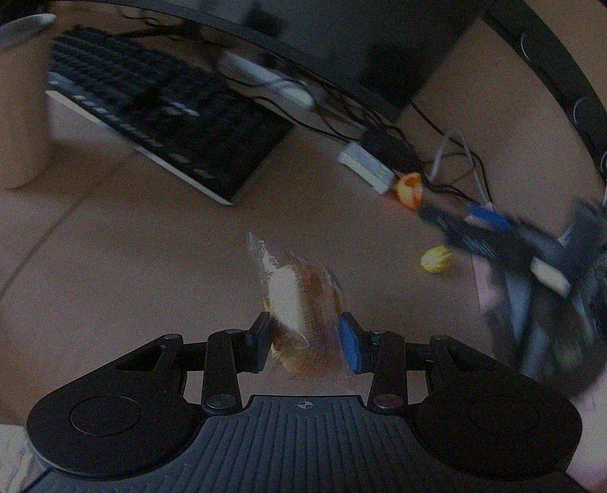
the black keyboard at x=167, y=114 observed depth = 230 millimetres
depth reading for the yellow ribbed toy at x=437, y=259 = 320 millimetres
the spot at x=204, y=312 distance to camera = 195 millimetres
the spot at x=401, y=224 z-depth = 363 millimetres
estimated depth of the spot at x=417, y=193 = 386 millimetres
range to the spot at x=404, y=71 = 270 millimetres
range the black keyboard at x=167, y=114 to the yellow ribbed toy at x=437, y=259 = 336 millimetres
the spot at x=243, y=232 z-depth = 246 millimetres
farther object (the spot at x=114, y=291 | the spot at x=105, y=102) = the spot at x=105, y=102
